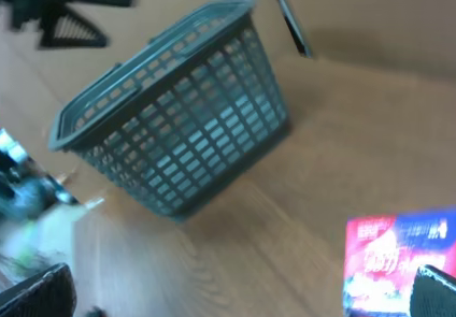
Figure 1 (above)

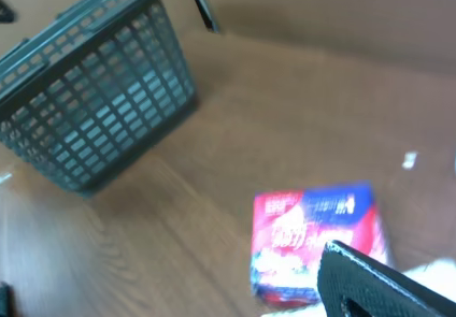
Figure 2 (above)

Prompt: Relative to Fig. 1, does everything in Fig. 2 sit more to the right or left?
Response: left

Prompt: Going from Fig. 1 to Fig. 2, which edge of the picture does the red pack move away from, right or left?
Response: right

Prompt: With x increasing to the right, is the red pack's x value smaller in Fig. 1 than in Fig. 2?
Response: no

